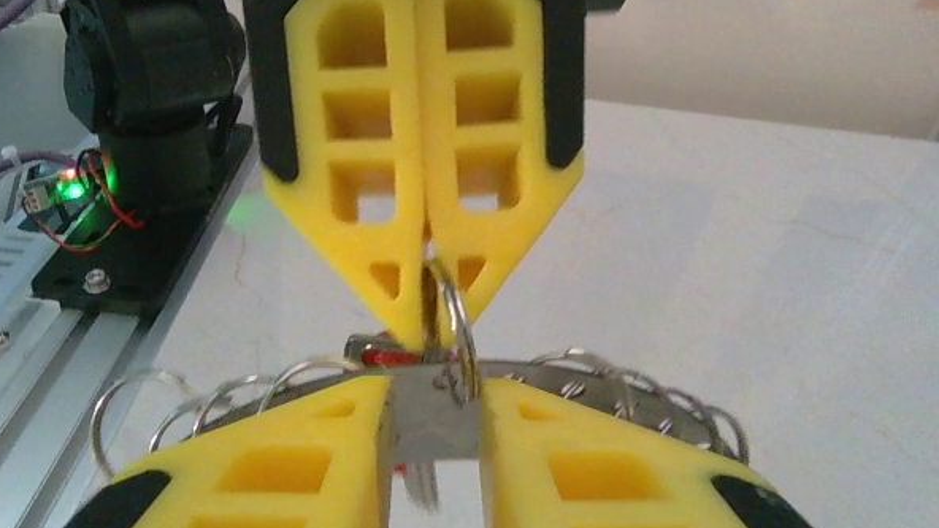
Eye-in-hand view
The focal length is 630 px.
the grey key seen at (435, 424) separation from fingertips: 7 mm
